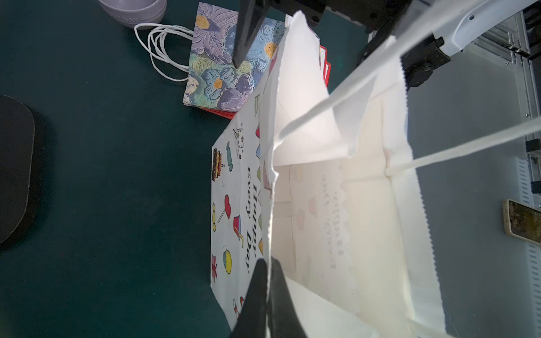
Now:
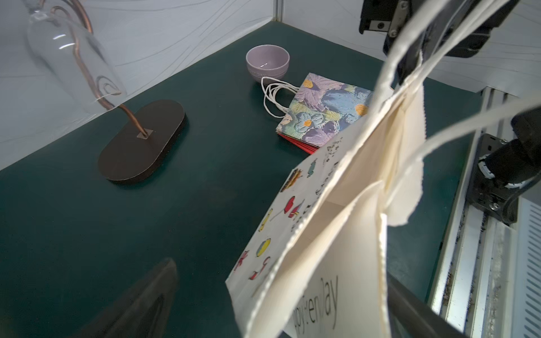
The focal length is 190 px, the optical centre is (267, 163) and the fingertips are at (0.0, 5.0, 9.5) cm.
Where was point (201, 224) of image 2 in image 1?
[138, 246]
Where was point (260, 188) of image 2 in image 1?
[190, 178]
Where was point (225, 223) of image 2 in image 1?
[166, 232]
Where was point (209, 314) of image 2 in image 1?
[187, 312]
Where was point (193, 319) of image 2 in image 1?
[174, 324]
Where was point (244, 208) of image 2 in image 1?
[180, 208]
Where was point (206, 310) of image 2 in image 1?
[182, 311]
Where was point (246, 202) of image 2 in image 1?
[180, 200]
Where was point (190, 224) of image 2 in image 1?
[125, 252]
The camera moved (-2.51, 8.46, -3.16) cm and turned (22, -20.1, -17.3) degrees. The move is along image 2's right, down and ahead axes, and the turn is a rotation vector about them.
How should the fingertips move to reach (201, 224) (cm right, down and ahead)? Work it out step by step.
Same point in image 1: (138, 246)
Lens distortion: small
Without the rotation = (138, 246) rotated by (-22, 20.1, 17.3) degrees = (174, 287)
Shift in y = 287 - 224 = 63 px
Pixels from centre = 287 - 163 = 124 px
Depth = (focal length * move down - pixels from centre * move ahead) / shift = (190 * 8.46 - 124 * (-3.16)) / 63 = (1607.4 - (-391.84)) / 63 = 1999.24 / 63 = 31.7 cm
Right of the camera ≈ -11.1 cm
Down from the camera ≈ 9.7 cm
Offset = (right, down, depth) - fingertips = (-11.1, 9.7, 31.7) - (0.0, 5.0, 9.5) = (-11.1, 4.7, 22.2) cm
Would closing now pinch that exact spot? no
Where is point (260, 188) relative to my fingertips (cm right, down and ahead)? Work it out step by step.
Same point in image 1: (190, 178)
Lens distortion: small
Without the rotation = (190, 178) rotated by (-22, 20.1, 17.3) degrees = (245, 238)
Shift in y = 238 - 188 = 50 px
Pixels from centre = 238 - 163 = 75 px
Depth = (focal length * move down - pixels from centre * move ahead) / shift = (190 * 8.46 - 75 * (-3.16)) / 50 = (1607.4 - (-237)) / 50 = 1844.4 / 50 = 36.9 cm
Right of the camera ≈ -1.3 cm
Down from the camera ≈ 4.7 cm
Offset = (right, down, depth) - fingertips = (-1.3, 4.7, 36.9) - (0.0, 5.0, 9.5) = (-1.3, -0.3, 27.4) cm
Would closing now pinch that exact spot? no
